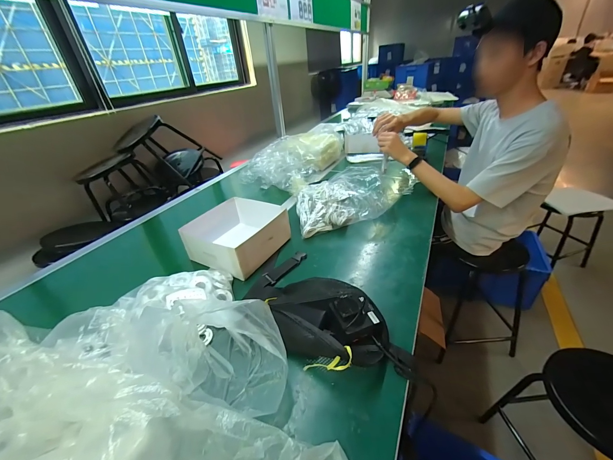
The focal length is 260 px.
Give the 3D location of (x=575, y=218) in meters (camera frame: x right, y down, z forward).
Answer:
(1.672, -0.071, 1.636)

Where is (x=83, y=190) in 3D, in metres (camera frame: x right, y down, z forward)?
(-1.404, -0.249, 1.655)

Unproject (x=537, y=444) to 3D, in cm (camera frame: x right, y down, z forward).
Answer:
(88.2, 81.9, 100.4)

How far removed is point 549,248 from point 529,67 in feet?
5.102

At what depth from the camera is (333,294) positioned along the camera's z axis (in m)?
0.501

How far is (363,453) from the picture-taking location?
1.079ft

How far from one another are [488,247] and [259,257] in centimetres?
94.9

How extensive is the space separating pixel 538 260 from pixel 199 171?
2151 millimetres

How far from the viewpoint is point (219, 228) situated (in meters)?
0.781

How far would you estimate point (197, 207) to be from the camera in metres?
1.176

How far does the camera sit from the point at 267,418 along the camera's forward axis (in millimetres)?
364

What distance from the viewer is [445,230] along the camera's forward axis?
113.1 centimetres

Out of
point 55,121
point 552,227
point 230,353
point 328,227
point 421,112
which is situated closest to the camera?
point 230,353

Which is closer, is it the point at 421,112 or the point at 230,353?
the point at 230,353

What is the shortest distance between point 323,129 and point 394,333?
1058 millimetres

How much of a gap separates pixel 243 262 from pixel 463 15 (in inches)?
37.72

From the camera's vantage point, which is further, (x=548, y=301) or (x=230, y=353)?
(x=548, y=301)

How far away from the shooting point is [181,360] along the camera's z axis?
0.357 metres

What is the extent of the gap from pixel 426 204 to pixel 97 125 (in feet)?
6.450

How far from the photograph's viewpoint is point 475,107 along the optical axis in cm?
106.1

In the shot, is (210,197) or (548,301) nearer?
(210,197)

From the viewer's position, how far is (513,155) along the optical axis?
785 mm

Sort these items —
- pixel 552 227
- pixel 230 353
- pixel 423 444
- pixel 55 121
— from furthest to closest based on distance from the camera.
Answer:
1. pixel 552 227
2. pixel 55 121
3. pixel 423 444
4. pixel 230 353
